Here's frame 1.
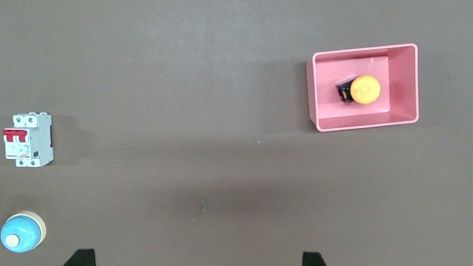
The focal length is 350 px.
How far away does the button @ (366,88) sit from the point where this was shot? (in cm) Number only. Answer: 46.9
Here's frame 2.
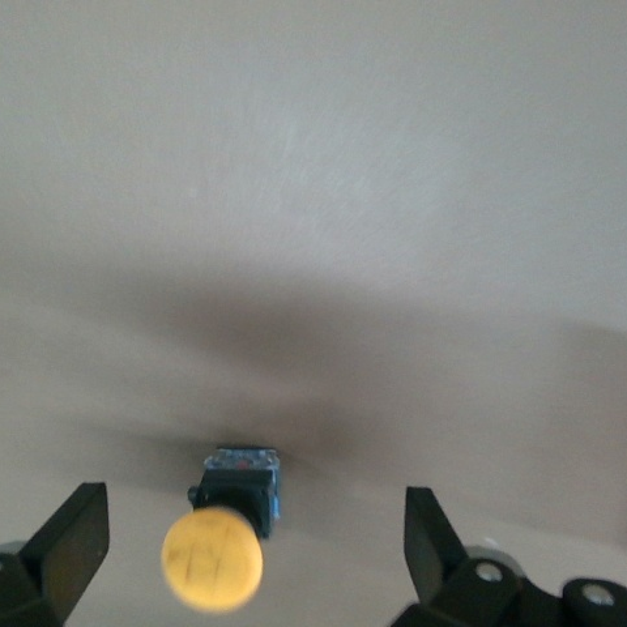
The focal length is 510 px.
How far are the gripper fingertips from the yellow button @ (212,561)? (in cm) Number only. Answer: 4.2
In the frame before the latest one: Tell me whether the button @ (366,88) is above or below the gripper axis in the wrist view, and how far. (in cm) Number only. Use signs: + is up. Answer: 8.3
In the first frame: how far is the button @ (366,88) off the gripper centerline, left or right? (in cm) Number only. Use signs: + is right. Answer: 20.3
